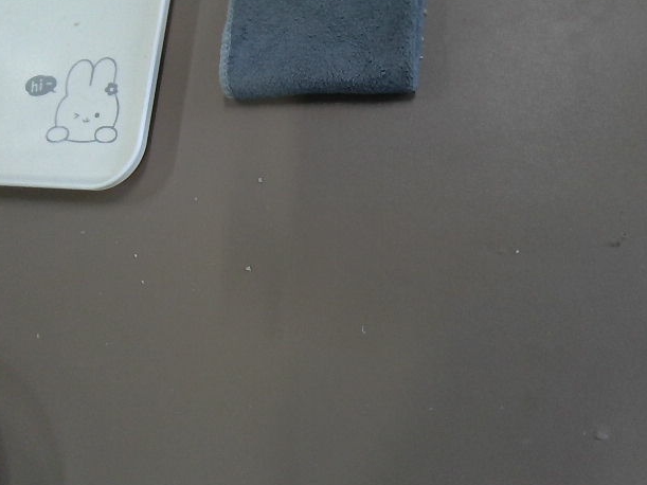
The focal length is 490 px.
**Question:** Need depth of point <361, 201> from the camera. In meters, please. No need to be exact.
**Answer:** 0.29

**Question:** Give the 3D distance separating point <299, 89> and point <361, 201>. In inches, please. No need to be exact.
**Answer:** 3

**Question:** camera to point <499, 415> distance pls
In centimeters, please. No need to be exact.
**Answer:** 25

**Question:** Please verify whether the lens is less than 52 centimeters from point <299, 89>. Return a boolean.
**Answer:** True

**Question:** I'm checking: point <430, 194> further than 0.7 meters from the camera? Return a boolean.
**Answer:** False

